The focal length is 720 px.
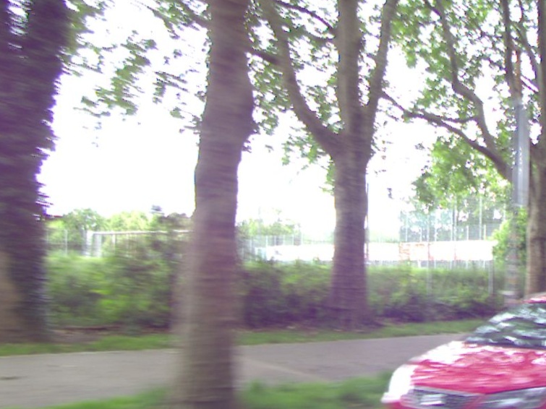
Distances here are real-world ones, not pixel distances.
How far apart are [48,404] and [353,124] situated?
10677 millimetres

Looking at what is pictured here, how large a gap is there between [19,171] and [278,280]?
20.4 feet

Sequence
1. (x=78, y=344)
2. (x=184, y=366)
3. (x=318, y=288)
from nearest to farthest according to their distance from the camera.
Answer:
1. (x=184, y=366)
2. (x=78, y=344)
3. (x=318, y=288)

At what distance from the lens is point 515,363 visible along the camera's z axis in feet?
17.4

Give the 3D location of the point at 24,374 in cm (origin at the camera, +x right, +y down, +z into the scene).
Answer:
(-317, 214, 974)

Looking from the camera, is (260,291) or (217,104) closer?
(217,104)

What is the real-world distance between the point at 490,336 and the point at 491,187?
241 feet

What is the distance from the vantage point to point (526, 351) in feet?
18.1

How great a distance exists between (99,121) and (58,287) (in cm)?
531

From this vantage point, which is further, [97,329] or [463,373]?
[97,329]

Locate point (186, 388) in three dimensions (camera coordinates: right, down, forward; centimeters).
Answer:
(-81, 168, 689)

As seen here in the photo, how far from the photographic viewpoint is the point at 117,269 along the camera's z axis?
15.4 meters

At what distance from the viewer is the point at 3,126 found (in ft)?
42.9

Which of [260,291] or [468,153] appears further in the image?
[468,153]

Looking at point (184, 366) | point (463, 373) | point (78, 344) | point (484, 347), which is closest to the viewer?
point (463, 373)

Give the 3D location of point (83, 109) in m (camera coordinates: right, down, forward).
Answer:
(-4.51, -2.18, 18.72)

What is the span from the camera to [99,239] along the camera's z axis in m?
14.9

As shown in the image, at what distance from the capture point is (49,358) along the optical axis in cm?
1129

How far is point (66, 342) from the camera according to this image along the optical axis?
12832 mm

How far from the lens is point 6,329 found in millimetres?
12766

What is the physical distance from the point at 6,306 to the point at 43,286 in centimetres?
67

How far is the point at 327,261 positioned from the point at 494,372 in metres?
12.6

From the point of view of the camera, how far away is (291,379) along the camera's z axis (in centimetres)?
919
